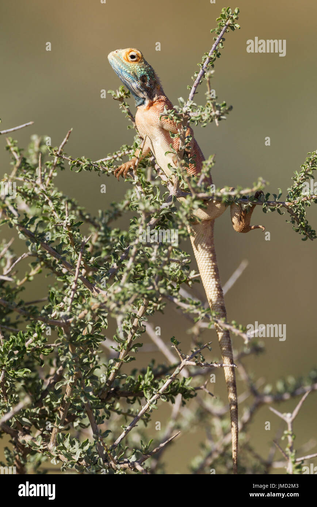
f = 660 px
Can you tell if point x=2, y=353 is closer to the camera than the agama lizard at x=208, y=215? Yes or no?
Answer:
yes
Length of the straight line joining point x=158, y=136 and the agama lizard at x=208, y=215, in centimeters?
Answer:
4.9
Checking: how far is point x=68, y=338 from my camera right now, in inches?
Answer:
8.8
